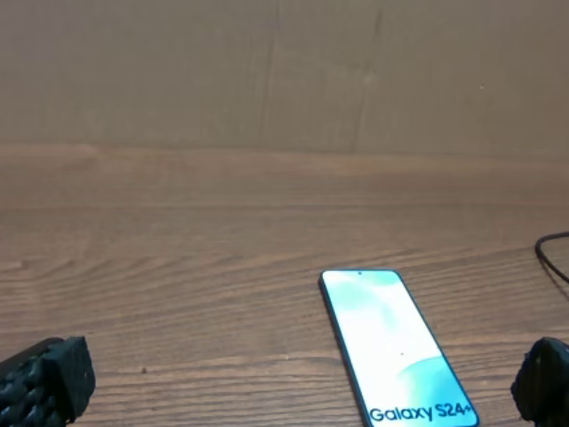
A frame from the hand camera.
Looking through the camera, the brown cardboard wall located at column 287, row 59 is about 58.3 cm away.
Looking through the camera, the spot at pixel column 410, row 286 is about 40.0 cm away.
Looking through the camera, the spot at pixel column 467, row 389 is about 30.7 cm away.
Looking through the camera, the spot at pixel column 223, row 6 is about 53.4 cm away.
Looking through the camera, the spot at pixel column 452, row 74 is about 64.6 cm away.
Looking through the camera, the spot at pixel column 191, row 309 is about 33.9 cm away.
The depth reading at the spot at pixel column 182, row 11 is 52.6 cm.
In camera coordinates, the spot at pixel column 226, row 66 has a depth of 57.0 cm.
